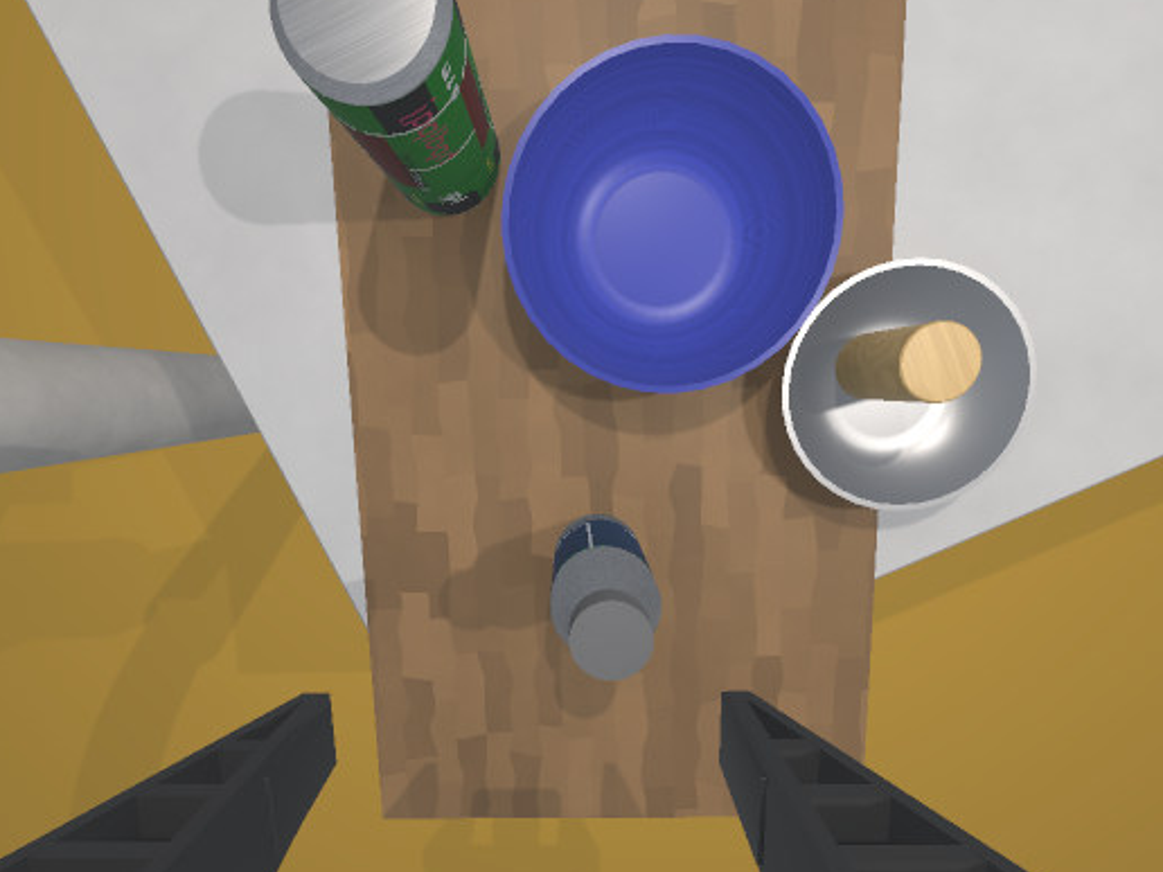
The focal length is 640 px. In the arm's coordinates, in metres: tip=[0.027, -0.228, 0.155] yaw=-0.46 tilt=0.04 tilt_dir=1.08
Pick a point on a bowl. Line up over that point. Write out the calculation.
Bowl: pixel (672, 212)
Where the gripper would land: (552, 512)
Error right in the image ~ 0.061 m
Error up in the image ~ 0.146 m
Image right, in the arm's axes = (cos(yaw), sin(yaw)) = (cos(-0.46), sin(-0.46)) = (0.896, -0.444)
Image up, in the arm's axes = (-sin(yaw), cos(yaw)) = (0.444, 0.896)
Move = error right * image right + error up * image up = 0.061 * (0.896, -0.444) + 0.146 * (0.444, 0.896) = (0.119, 0.104) m
New position = tip + move = (0.027, -0.228) + (0.119, 0.104) = (0.146, -0.124) m
Length of the move = sqrt(0.119**2 + 0.104**2) = 0.158 m
Lined up before moving (within 0.02 m)? 0.158 >= 0.02, so no
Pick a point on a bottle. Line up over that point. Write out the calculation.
Bottle: pixel (605, 598)
Where the gripper would land: (552, 512)
Error right in the image ~ 0.021 m
Error up in the image ~ -0.009 m
Image right, in the arm's axes = (cos(yaw), sin(yaw)) = (cos(-0.46), sin(-0.46)) = (0.896, -0.444)
Image up, in the arm's axes = (-sin(yaw), cos(yaw)) = (0.444, 0.896)
Move = error right * image right + error up * image up = 0.021 * (0.896, -0.444) + (-0.009) * (0.444, 0.896) = (0.015, -0.017) m
New position = tip + move = (0.027, -0.228) + (0.015, -0.017) = (0.042, -0.245) m
Length of the move = sqrt(0.015**2 + (-0.017)**2) = 0.023 m
Lined up before moving (within 0.02 m)? 0.023 >= 0.02, so no
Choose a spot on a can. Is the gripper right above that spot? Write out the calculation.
Can: pixel (391, 66)
Where the gripper would land: (552, 512)
Error right in the image ~ -0.039 m
Error up in the image ~ 0.157 m
Image right, in the arm's axes = (cos(yaw), sin(yaw)) = (cos(-0.46), sin(-0.46)) = (0.896, -0.444)
Image up, in the arm's axes = (-sin(yaw), cos(yaw)) = (0.444, 0.896)
Move = error right * image right + error up * image up = -0.039 * (0.896, -0.444) + 0.157 * (0.444, 0.896) = (0.035, 0.158) m
New position = tip + move = (0.027, -0.228) + (0.035, 0.158) = (0.062, -0.070) m
Length of the move = sqrt(0.035**2 + 0.158**2) = 0.162 m
Lined up (within 0.02 m)? 0.162 >= 0.02, so no
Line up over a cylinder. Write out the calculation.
Cylinder: pixel (911, 363)
Where the gripper would land: (552, 512)
Error right in the image ~ 0.146 m
Error up in the image ~ 0.071 m
Image right, in the arm's axes = (cos(yaw), sin(yaw)) = (cos(-0.46), sin(-0.46)) = (0.896, -0.444)
Image up, in the arm's axes = (-sin(yaw), cos(yaw)) = (0.444, 0.896)
Move = error right * image right + error up * image up = 0.146 * (0.896, -0.444) + 0.071 * (0.444, 0.896) = (0.162, -0.001) m
New position = tip + move = (0.027, -0.228) + (0.162, -0.001) = (0.189, -0.229) m
Length of the move = sqrt(0.162**2 + (-0.001)**2) = 0.162 m
Lined up before moving (within 0.02 m)? 0.162 >= 0.02, so no
